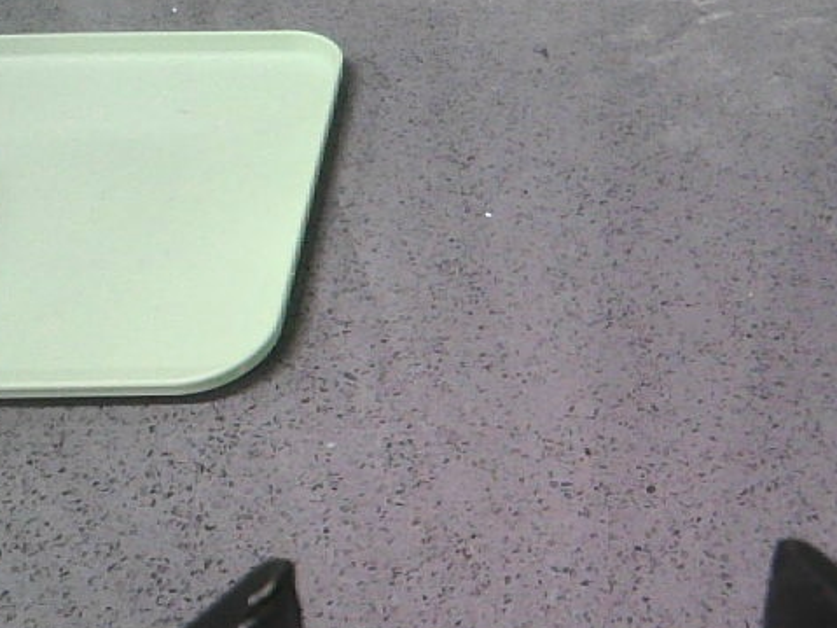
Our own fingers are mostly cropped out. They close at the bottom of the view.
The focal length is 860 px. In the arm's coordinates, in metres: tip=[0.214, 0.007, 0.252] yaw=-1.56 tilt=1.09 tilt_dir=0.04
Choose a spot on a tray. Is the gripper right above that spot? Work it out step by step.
Tray: at (145, 163)
Going straight down, the gripper lands: below the image
Error right in the image ≈ -0.201 m
Error up in the image ≈ 0.311 m
Image right, in the arm's axes = (cos(yaw), sin(yaw)) = (cos(-1.56), sin(-1.56)) = (0.011, -1.000)
Image up, in the arm's axes = (-sin(yaw), cos(yaw)) = (1.000, 0.011)
Move = error right × image right + error up × image up = -0.201 × (0.011, -1.000) + 0.311 × (1.000, 0.011) = (0.309, 0.204) m
Goal = tip + move = (0.214, 0.007) + (0.309, 0.204) = (0.523, 0.211) m
Length of the move = √(0.309² + 0.204²) = 0.370 m
Lined up (within 0.02 m)? 0.370 ≥ 0.02, so no
